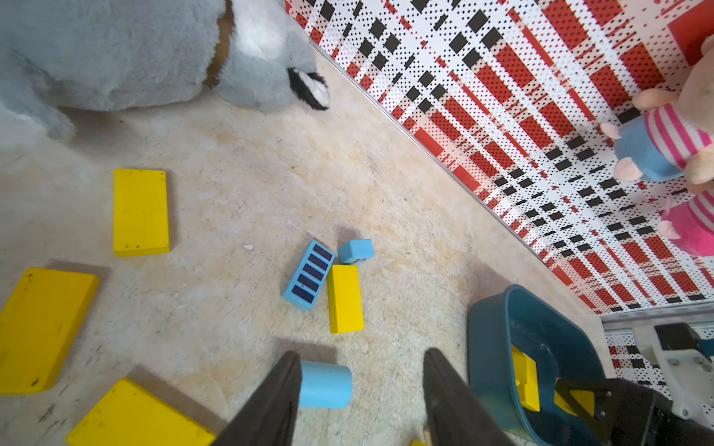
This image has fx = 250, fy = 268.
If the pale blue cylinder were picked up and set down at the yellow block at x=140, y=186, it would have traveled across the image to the left.
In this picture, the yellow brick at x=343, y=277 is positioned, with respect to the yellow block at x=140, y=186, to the right.
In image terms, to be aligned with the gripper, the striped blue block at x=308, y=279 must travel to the right.
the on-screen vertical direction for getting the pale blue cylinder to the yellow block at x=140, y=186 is up
